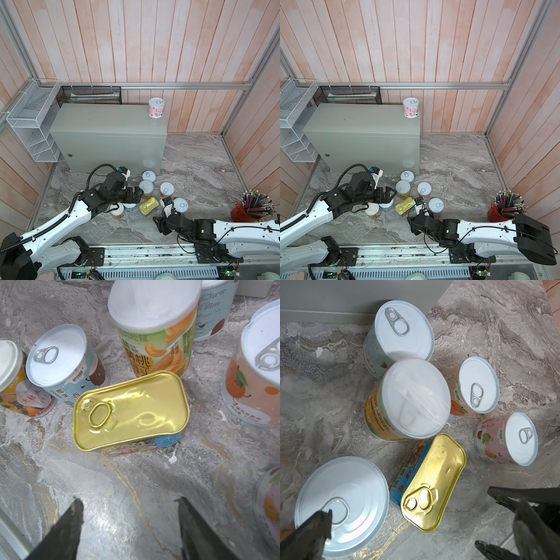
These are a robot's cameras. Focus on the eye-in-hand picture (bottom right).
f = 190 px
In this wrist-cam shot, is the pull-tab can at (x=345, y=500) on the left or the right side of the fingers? The pull-tab can at (x=345, y=500) is positioned to the gripper's left.
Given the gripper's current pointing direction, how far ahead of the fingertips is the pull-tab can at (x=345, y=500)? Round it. Along the tool axis, the pull-tab can at (x=345, y=500) sits beyond the tool tip by 2 in.
